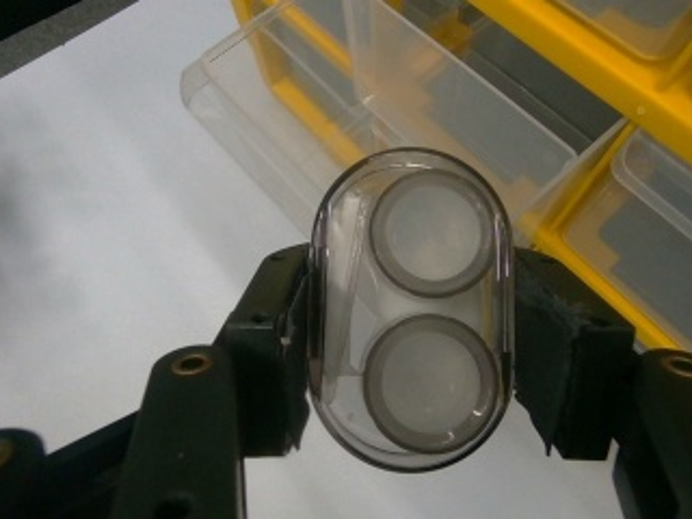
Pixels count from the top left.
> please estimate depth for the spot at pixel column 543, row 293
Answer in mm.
It's roughly 77 millimetres from the lens.
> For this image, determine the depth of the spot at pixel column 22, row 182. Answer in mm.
Somewhere near 396 millimetres.
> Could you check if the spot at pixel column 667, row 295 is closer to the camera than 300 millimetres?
Yes.
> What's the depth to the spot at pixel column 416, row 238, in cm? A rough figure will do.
About 8 centimetres.
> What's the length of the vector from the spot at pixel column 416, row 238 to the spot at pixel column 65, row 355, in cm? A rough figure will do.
They're about 34 centimetres apart.
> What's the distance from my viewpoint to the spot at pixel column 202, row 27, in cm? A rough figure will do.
I'd estimate 45 centimetres.
